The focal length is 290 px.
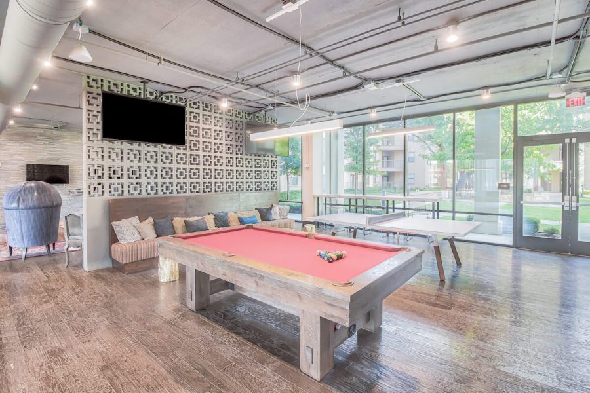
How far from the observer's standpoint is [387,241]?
739 centimetres

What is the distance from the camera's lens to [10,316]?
3.33 metres

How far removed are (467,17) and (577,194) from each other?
15.8 ft

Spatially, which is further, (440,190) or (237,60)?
(440,190)

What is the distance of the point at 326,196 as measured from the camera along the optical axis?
8875 mm

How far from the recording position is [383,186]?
8750 mm

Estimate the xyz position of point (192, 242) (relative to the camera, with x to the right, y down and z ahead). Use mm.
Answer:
(-1211, 538, 3480)

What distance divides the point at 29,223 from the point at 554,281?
29.7 ft

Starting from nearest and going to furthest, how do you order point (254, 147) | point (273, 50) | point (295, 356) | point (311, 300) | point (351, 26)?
1. point (311, 300)
2. point (295, 356)
3. point (351, 26)
4. point (273, 50)
5. point (254, 147)

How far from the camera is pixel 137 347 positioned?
2693mm

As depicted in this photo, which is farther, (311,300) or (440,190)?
(440,190)

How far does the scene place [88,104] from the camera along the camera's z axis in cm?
497

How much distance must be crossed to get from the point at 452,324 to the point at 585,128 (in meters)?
5.43

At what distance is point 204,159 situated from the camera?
670cm

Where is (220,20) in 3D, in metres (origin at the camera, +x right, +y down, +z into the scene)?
(-0.83, -1.97, 3.29)

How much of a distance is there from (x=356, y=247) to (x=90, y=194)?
15.2 feet

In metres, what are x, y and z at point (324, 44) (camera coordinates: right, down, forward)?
(0.40, -2.03, 3.92)

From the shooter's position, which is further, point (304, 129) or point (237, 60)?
point (237, 60)

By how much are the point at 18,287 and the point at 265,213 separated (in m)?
4.63

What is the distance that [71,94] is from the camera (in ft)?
20.0

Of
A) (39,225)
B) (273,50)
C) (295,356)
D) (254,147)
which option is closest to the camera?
(295,356)

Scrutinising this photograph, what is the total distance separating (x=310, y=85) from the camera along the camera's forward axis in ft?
18.0

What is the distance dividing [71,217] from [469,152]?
859 centimetres
